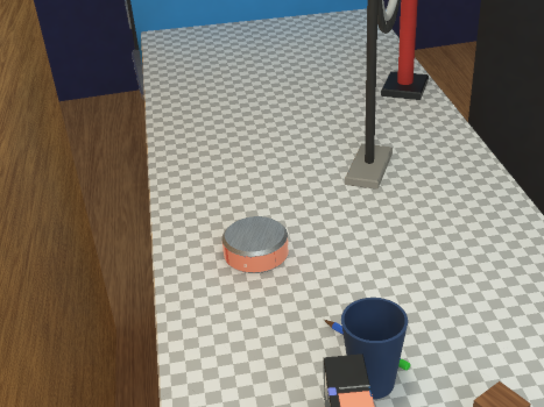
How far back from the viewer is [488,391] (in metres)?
0.71

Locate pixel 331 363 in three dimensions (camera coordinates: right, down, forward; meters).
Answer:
(0.055, 0.149, 0.683)

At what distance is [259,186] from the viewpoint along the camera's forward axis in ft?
3.65

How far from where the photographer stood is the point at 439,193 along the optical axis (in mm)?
1070

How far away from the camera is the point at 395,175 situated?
111.9 cm

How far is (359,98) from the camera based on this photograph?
1.34m

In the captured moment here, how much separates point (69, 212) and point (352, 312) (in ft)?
3.49

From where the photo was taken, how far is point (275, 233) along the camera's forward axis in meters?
0.95

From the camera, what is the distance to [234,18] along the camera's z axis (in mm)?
1687

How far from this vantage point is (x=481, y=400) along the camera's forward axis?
70.1 cm

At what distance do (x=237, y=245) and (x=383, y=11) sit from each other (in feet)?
1.30

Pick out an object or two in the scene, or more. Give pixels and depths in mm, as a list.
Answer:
- can [255, 244]: 936 mm
- cup [376, 327]: 768 mm

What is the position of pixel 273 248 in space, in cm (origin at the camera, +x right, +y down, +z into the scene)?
(0.2, 5.7, 93.0)
